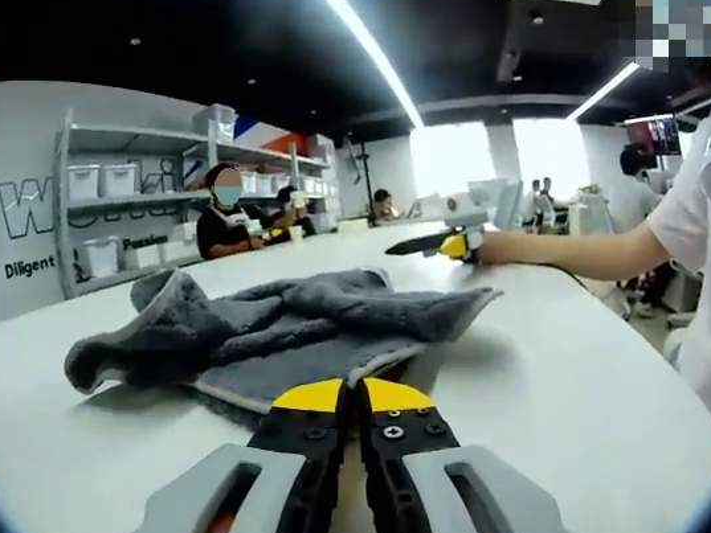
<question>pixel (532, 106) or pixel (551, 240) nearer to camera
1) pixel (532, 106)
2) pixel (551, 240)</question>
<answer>2) pixel (551, 240)</answer>
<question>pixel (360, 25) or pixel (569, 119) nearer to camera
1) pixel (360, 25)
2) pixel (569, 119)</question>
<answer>1) pixel (360, 25)</answer>
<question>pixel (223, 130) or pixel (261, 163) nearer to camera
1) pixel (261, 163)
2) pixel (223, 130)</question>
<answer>2) pixel (223, 130)</answer>
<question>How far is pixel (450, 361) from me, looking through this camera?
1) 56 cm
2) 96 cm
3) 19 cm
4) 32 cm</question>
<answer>3) 19 cm</answer>
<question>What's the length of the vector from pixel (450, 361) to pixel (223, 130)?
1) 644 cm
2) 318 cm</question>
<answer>2) 318 cm</answer>
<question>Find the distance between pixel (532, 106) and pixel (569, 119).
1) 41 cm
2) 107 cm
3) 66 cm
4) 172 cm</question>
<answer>2) 107 cm</answer>
